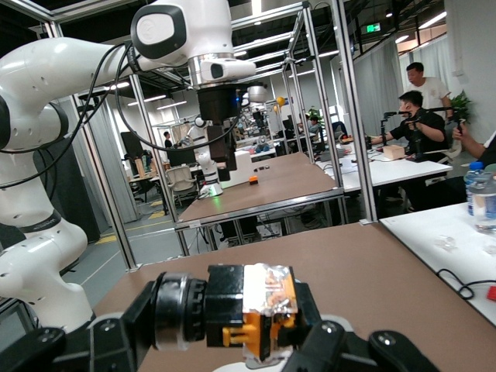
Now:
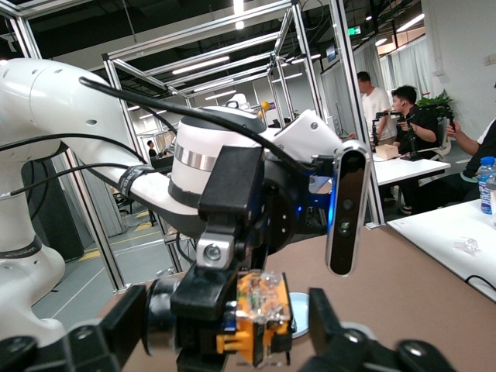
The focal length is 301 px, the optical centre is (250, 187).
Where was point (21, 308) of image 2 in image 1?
[51, 272]
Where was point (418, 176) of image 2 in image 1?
[420, 177]
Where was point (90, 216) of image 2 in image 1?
[108, 202]
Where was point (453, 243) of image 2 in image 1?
[434, 241]
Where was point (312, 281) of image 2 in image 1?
[302, 272]
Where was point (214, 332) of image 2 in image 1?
moved
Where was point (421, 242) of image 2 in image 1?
[406, 239]
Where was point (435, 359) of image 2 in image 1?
on the gripper
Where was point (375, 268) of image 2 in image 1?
[360, 260]
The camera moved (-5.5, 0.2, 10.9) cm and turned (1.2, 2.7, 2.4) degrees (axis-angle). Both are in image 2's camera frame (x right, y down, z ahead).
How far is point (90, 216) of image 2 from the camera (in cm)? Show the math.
Match in image 1: (108, 202)
Lens distortion: small
Without the rotation = (108, 202) rotated by (-1.2, -2.7, -2.4) degrees = (91, 215)
Disparity in x = 91 - 90 = 1 px, too small to triangulate
Depth ~ 127.7 cm
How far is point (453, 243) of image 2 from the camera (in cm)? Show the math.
Match in image 1: (434, 241)
Lens distortion: small
Without the rotation = (434, 241) rotated by (-1.2, -2.7, -2.4) degrees = (418, 239)
Disparity in x = 418 - 453 = -35 px
Pixels from centre = 418 - 250 = 168 px
Depth = (focal length * move right - pixels from centre * move ahead) / disparity = (301 * (-5.5) - 168 * 10.9) / (-35) = (-1655.5 - 1831.2) / (-35) = -3486.7 / (-35) = 99.6 cm
